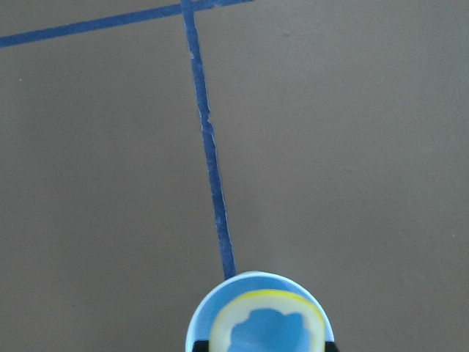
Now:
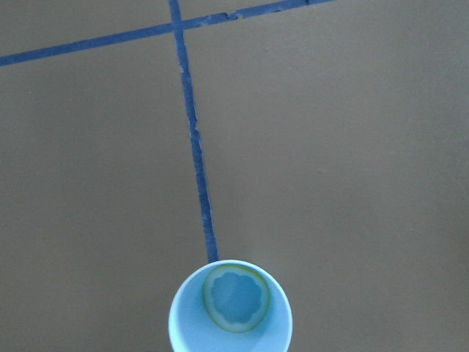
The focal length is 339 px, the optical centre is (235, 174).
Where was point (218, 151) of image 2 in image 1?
[233, 146]
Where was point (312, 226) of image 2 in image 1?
[341, 231]
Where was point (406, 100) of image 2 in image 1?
[443, 90]
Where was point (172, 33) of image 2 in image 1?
[181, 15]
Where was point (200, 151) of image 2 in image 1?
[213, 146]
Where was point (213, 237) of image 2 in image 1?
[229, 243]
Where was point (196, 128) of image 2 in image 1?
[208, 120]
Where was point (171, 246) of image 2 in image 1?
[180, 254]
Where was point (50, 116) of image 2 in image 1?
[43, 107]
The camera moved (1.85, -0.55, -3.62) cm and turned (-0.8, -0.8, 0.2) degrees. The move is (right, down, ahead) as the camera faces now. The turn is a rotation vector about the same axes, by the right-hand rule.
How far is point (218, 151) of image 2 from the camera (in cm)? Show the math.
In image 1: (233, 146)
Lens distortion: small
With the camera's turn undone = (233, 146) rotated by (0.8, 0.8, -0.2) degrees = (238, 141)
Parallax in x = 238 - 218 = 20 px
Pixels from centre = 238 - 235 = 3 px
Depth = (focal length * move right - pixels from centre * move ahead) / parallax = (339 * 1.85 - 3 * (-3.62)) / 20 = (627.15 - (-10.86)) / 20 = 638.01 / 20 = 31.9 cm
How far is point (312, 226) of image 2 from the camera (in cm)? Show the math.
In image 1: (341, 231)
Lens distortion: small
With the camera's turn undone = (341, 231) rotated by (0.8, 0.8, -0.2) degrees = (346, 226)
Parallax in x = 346 - 312 = 34 px
Pixels from centre = 346 - 235 = 111 px
Depth = (focal length * move right - pixels from centre * move ahead) / parallax = (339 * 1.85 - 111 * (-3.62)) / 34 = (627.15 - (-401.82)) / 34 = 1028.97 / 34 = 30.3 cm
